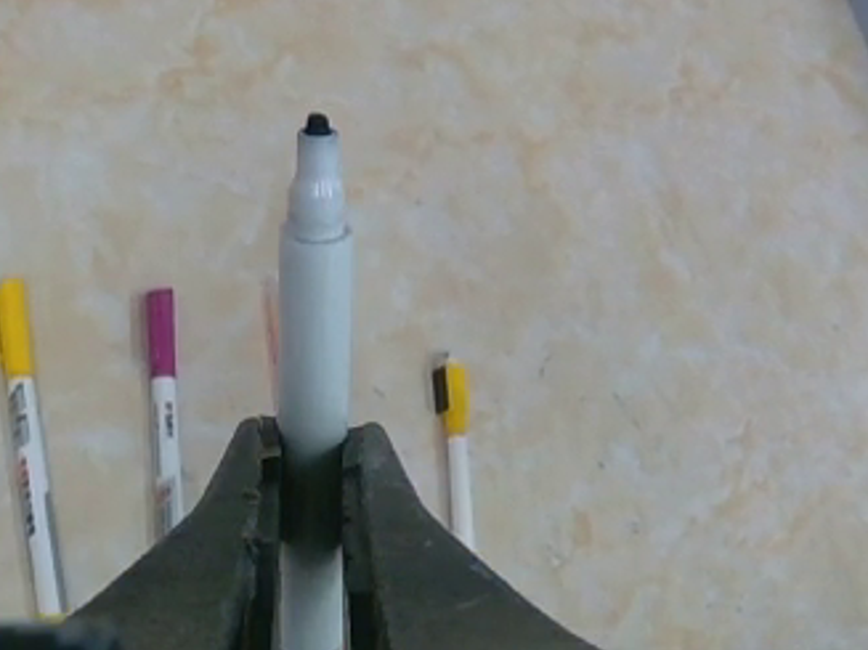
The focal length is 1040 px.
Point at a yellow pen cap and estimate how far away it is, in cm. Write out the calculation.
Location: (9, 303)
Opposite edges: (5, 282), (15, 374)
Size in the image = √((15 − 5)² + (374 − 282)²) = 93 px
True size ≈ 3.8 cm
Depth = focal length × true size ÷ size in the image = 1040 × 3.8 ÷ 93 = 42.5 cm
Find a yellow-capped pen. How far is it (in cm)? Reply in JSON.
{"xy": [449, 383], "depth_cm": 49.6}
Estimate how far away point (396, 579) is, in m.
0.09
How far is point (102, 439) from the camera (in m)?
0.42
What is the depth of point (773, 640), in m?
0.55
